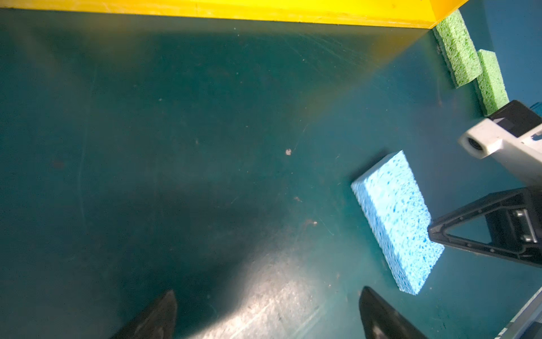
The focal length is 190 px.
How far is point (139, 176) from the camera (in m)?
0.117
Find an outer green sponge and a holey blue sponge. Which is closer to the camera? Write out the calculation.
Outer green sponge: at (450, 31), depth ~ 30.1 cm
Holey blue sponge: at (386, 191), depth ~ 18.6 cm
Depths: 18.6 < 30.1
Answer: holey blue sponge
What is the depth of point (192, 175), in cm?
13.0
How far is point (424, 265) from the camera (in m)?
0.195
